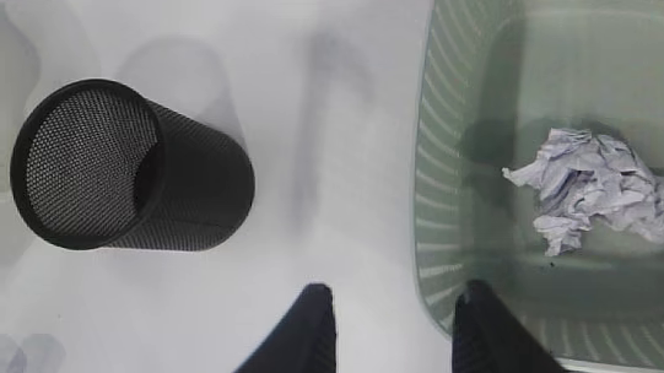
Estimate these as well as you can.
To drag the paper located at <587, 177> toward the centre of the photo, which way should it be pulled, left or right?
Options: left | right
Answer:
left
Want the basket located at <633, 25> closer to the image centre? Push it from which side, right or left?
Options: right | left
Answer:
right
